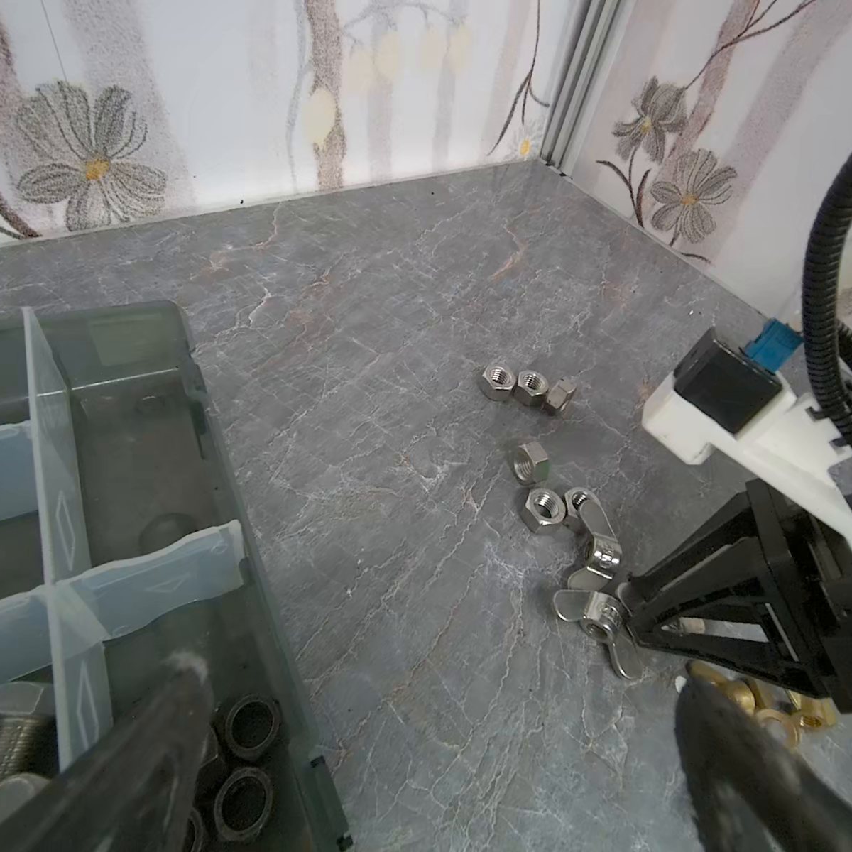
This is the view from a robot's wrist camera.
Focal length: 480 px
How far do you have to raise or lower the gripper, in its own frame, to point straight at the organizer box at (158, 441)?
Down: 3.9 centimetres.
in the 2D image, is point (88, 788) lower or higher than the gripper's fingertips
Lower.
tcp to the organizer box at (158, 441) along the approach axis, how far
16.4 centimetres.
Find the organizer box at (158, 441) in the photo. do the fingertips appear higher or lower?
Lower.
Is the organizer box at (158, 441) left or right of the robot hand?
Left.
